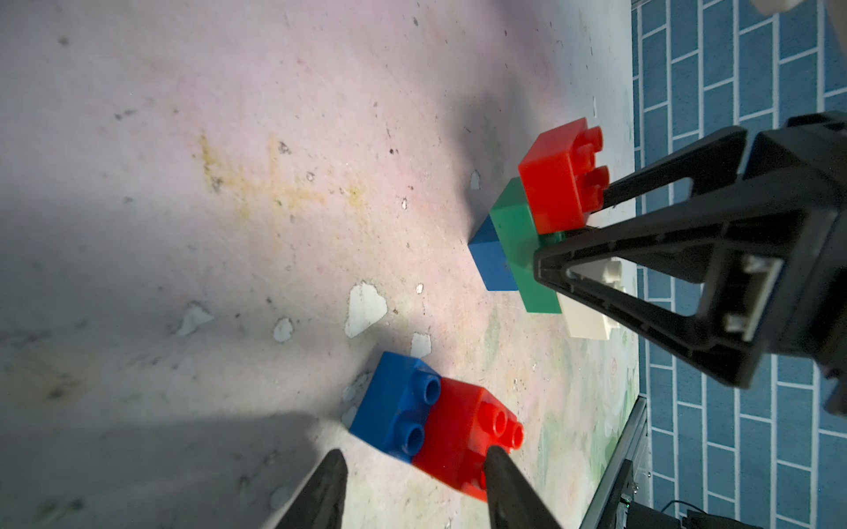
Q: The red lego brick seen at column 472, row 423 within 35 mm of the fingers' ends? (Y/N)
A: Y
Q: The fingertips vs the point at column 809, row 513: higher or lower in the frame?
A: Higher
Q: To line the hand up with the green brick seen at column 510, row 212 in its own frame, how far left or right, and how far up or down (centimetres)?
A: Right: 4.2 cm / up: 5.5 cm
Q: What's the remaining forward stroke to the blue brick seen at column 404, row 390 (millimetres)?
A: 11 mm
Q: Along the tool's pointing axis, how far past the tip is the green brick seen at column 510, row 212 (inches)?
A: 2.6 in
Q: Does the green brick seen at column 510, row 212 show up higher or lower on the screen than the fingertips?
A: Higher
